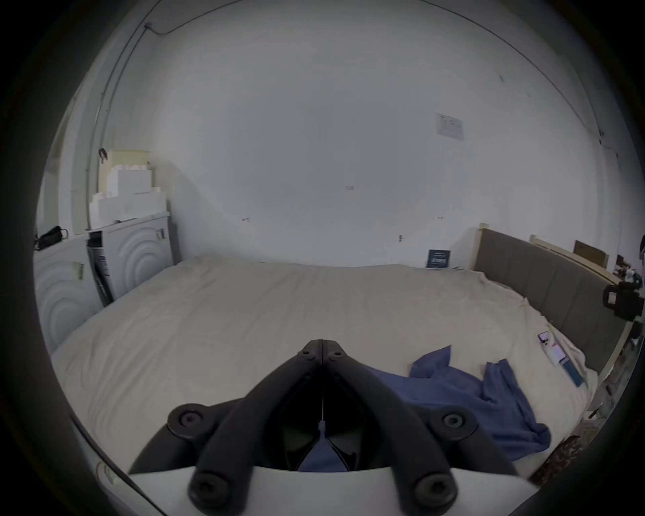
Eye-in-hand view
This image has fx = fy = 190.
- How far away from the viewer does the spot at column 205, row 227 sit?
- Roughly 116.0 cm
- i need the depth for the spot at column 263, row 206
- Roughly 110.3 cm
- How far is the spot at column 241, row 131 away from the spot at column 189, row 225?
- Roughly 75.3 cm
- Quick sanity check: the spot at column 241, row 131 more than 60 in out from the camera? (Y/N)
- N
